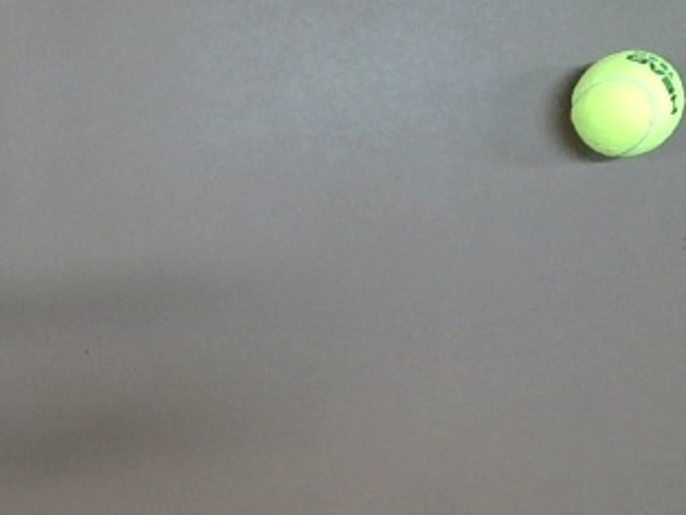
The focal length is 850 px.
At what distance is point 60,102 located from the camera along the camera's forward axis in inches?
22.64

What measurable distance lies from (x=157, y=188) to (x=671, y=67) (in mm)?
360

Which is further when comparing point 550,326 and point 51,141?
point 550,326

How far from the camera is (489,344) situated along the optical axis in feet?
2.075

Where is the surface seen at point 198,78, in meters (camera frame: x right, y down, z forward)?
(-0.099, -0.122, 0.586)

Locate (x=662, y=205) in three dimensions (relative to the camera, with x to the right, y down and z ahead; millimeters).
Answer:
(220, -34, 638)

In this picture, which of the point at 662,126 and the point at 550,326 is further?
the point at 550,326

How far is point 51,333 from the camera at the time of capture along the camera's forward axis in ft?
1.934

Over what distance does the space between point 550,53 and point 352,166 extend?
0.499 ft

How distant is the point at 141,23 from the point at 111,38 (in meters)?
0.023

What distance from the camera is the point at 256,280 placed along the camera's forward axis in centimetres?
60.6

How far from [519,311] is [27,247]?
0.354 m

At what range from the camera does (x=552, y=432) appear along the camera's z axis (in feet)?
2.117

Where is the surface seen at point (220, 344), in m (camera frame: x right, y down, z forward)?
(-0.088, 0.062, 0.607)

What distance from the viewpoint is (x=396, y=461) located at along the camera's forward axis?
0.632 meters

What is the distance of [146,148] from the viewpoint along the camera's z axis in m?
0.586

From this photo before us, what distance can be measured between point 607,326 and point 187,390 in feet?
1.002

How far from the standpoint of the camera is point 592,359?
2.111ft

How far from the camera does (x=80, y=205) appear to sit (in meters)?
0.584

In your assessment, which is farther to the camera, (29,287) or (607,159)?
(607,159)

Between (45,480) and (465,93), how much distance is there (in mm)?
409
